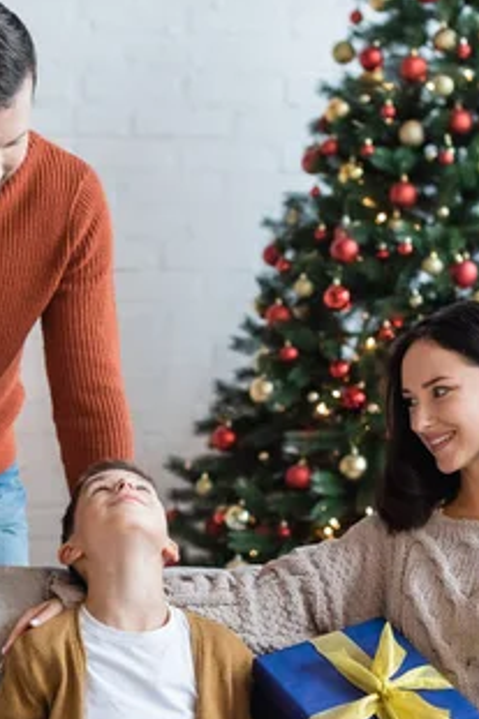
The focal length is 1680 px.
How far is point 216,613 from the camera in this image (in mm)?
2451

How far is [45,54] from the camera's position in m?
4.35

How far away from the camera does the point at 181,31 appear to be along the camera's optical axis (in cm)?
441

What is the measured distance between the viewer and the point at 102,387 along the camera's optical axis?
2.61 m

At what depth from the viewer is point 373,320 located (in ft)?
12.1

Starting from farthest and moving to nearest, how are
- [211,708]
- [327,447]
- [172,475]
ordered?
[172,475], [327,447], [211,708]

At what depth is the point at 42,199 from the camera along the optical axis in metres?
2.52

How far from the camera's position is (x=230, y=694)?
2.32 m

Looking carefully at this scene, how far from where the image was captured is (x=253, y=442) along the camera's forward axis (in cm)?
381

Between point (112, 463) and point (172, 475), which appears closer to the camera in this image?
point (112, 463)

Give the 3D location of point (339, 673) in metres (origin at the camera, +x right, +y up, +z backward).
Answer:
(0.14, -0.43, -2.30)

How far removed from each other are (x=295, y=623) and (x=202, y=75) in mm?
2254

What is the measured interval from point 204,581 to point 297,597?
14cm

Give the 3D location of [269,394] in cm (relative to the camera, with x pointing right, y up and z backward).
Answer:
(7, -8, -373)

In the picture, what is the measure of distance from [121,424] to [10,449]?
26cm

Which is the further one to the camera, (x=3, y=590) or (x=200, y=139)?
(x=200, y=139)

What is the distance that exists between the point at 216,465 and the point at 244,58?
1175mm

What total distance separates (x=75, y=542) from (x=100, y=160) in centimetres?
216

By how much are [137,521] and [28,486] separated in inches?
82.7

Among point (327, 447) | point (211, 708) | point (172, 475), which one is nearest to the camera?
point (211, 708)

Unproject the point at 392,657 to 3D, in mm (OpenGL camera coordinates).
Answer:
(208, -406, -2269)

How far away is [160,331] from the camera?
440cm

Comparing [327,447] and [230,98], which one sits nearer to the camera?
[327,447]
